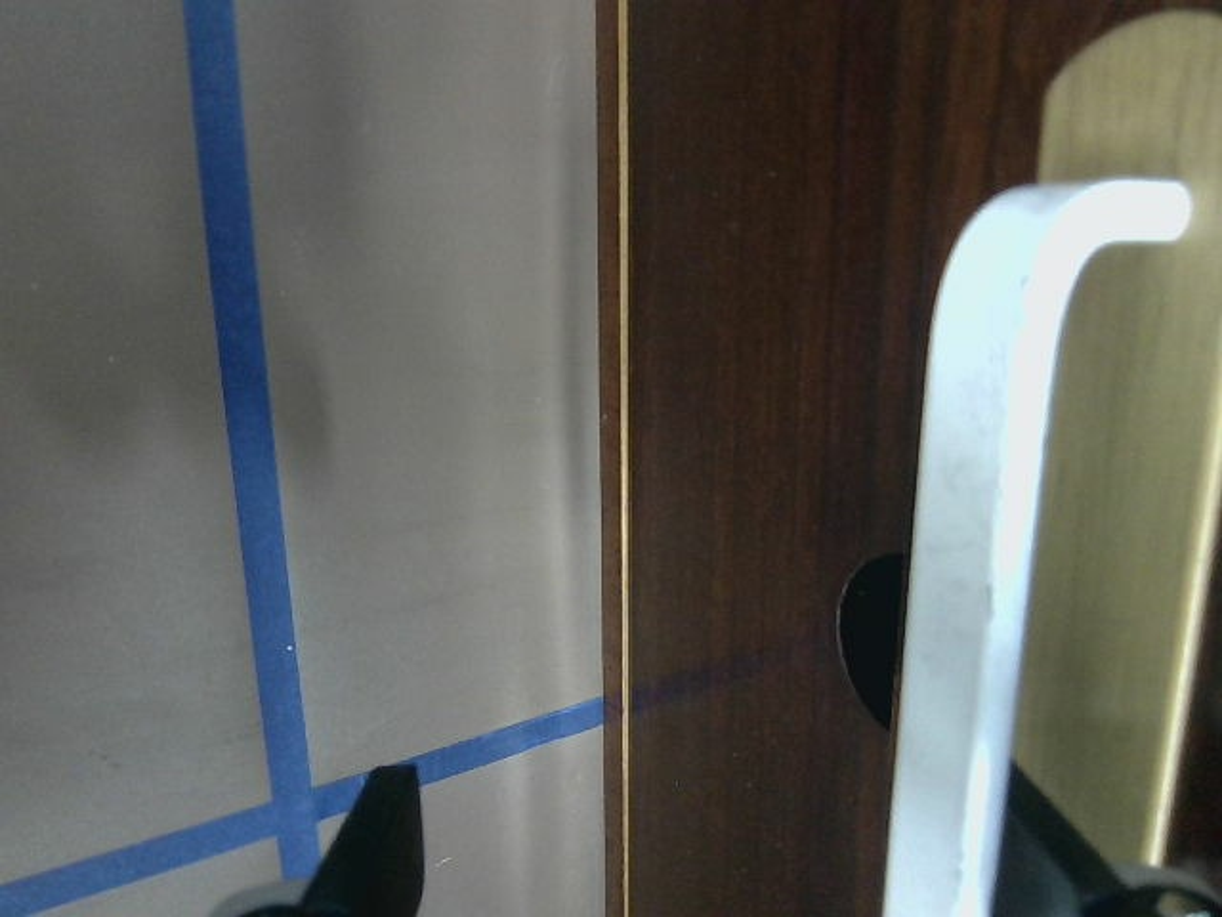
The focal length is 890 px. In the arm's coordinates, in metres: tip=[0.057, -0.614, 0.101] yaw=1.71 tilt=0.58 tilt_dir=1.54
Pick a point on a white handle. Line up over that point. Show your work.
White handle: at (1020, 256)
Spot straight below the gripper: (457, 608)
Gap right in the picture ≈ 0.008 m
Gap up in the picture ≈ 0.090 m
Picture right, in the arm's axes = (cos(yaw), sin(yaw)) = (cos(1.71), sin(1.71)) = (-0.139, 0.990)
Picture up, in the arm's axes = (-sin(yaw), cos(yaw)) = (-0.990, -0.139)
Move = gap right * picture right + gap up * picture up = 0.008 * (-0.139, 0.990) + 0.090 * (-0.990, -0.139) = (-0.090, -0.005) m
New position = tip + move = (0.057, -0.614) + (-0.090, -0.005) = (-0.033, -0.619) m
Length of the move = sqrt((-0.090)^2 + (-0.005)^2) = 0.090 m
Lined up before moving (within 0.02 m)? 0.090 >= 0.02, so no
